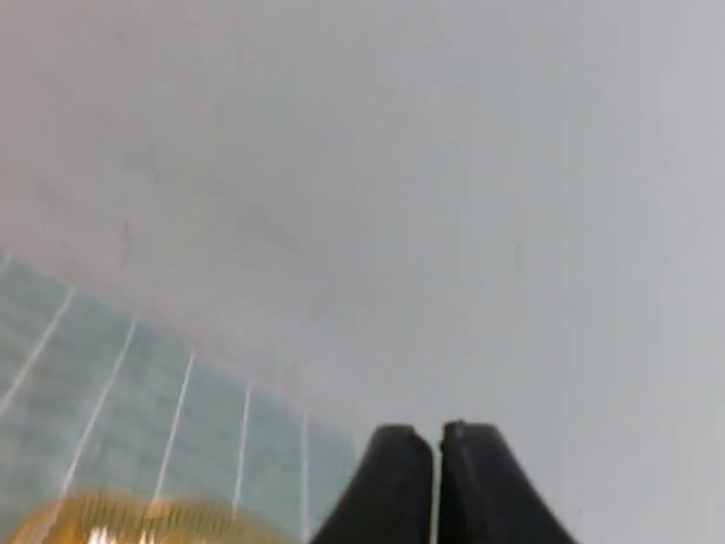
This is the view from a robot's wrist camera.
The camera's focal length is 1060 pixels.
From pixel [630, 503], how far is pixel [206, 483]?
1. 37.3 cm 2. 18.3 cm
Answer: 1
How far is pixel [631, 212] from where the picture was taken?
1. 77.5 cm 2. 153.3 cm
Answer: 1
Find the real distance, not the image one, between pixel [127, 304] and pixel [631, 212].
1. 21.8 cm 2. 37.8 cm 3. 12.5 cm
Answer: 2
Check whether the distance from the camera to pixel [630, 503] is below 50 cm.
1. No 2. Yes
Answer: 1
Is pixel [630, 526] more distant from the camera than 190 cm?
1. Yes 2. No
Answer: 2
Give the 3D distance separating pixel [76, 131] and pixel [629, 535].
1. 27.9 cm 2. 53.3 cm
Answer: 2
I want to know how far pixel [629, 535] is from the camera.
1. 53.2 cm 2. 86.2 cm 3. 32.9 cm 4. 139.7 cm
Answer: 2
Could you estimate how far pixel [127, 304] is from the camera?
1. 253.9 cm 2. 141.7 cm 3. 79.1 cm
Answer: 3
